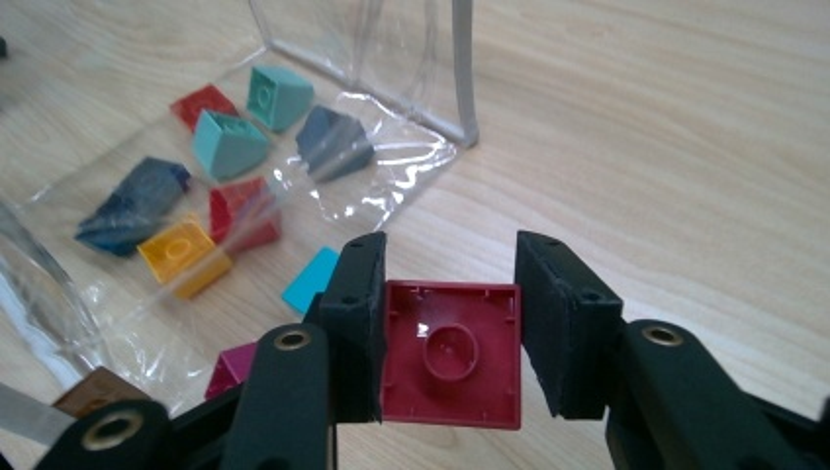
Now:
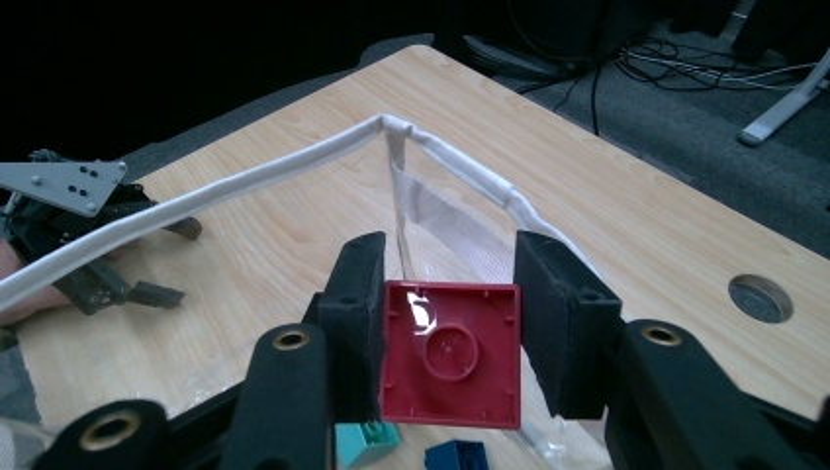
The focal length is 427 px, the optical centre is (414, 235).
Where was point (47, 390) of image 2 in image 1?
out of view
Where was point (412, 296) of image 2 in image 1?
moved
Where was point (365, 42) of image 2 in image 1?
out of view
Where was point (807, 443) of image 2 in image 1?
on the gripper
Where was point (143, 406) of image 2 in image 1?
on the gripper
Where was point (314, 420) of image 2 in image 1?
on the gripper
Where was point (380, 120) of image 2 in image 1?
out of view
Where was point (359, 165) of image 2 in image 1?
out of view
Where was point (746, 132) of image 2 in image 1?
out of view
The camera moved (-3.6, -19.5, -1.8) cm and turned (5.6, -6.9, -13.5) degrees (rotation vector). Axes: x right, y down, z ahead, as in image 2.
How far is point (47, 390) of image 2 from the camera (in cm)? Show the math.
Same point in image 1: out of view, so can't triangulate
Depth: about 34.6 cm
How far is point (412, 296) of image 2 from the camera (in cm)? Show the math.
Same point in image 1: it moved, so can't triangulate
Depth: about 9.7 cm
